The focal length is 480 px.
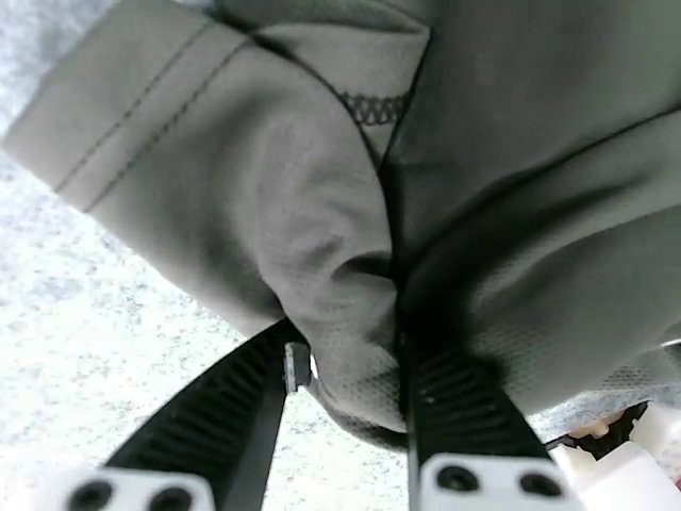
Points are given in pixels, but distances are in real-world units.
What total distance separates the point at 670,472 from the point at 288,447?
19.0 centimetres

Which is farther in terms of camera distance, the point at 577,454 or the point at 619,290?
the point at 577,454

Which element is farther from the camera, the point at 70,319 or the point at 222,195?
the point at 70,319

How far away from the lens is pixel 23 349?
0.14 m

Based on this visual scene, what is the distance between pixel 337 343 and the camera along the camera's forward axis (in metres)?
0.11

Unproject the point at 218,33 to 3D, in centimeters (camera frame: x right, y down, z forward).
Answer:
(-2.1, -4.1, 9.3)

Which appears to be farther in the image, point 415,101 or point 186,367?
point 186,367

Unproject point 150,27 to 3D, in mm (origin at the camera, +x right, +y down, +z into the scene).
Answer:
(-34, -42, 92)

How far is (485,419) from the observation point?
0.09 metres

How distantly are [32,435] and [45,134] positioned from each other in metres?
0.12

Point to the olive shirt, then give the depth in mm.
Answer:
(318,214), 102 mm

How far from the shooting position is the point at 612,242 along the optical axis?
0.390 feet

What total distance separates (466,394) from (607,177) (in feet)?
0.21

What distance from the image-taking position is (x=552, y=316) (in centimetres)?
11.8

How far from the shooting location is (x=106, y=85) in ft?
0.31

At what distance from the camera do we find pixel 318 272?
0.10 meters

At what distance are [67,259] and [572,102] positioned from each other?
0.432 ft

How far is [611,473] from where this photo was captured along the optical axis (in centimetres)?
20.9
